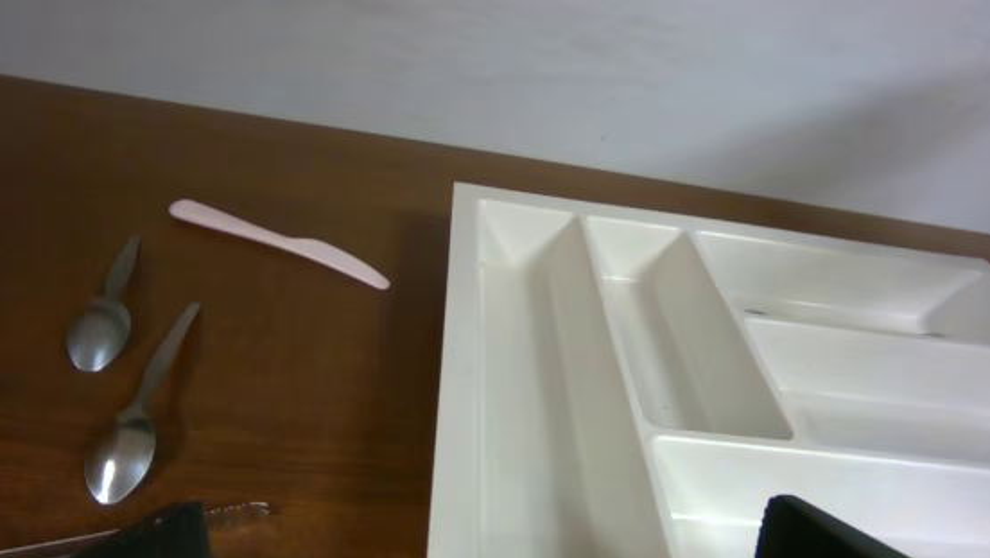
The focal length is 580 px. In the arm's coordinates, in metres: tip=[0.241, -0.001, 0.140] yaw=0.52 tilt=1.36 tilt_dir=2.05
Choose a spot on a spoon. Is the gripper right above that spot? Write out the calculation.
Spoon: at (117, 465)
Going straight down, the gripper lands: below the picture
Error right in the picture: about -0.137 m
Error up in the picture: about 0.104 m
Picture right, in the arm's axes = (cos(yaw), sin(yaw)) = (cos(0.52), sin(0.52)) = (0.868, 0.497)
Picture up, in the arm's axes = (-sin(yaw), cos(yaw)) = (-0.497, 0.868)
Move = error right * picture right + error up * picture up = -0.137 * (0.868, 0.497) + 0.104 * (-0.497, 0.868) = (-0.171, 0.022) m
New position = tip + move = (0.241, -0.001) + (-0.171, 0.022) = (0.070, 0.021) m
Length of the move = sqrt((-0.171)^2 + 0.022^2) = 0.172 m
Lined up (within 0.02 m)? 0.172 >= 0.02, so no
